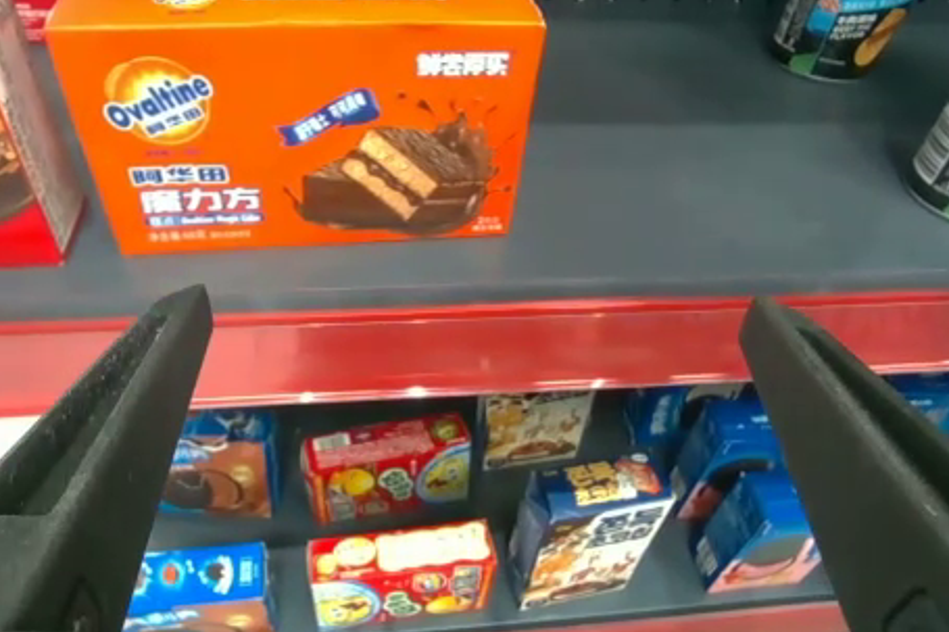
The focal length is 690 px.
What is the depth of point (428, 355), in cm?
28.3
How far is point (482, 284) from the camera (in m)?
0.286
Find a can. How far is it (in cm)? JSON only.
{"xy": [845, 13], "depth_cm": 41.4}
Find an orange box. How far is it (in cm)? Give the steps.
Pixel: (303, 113)
Edge pixels: (74, 117), (528, 117)
Size in pixels = 528 - 74 = 454 px
Real size ≈ 16.4 cm
Distance from the camera = focal length * real size / size in pixels = 690 * 16.4 / 454 = 24.9 cm
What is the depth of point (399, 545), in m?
0.551
